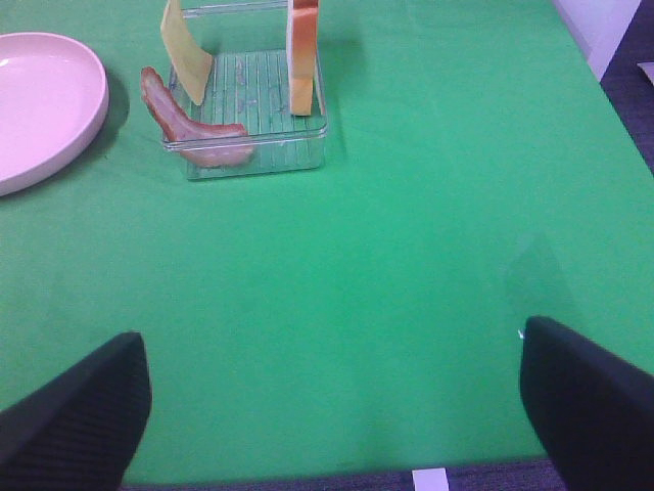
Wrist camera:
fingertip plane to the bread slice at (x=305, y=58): 35.1 cm
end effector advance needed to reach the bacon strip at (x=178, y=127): 32.0 cm
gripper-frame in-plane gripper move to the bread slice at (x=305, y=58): Left by 1.1 cm, then up by 5.1 cm
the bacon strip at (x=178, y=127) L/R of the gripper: Left
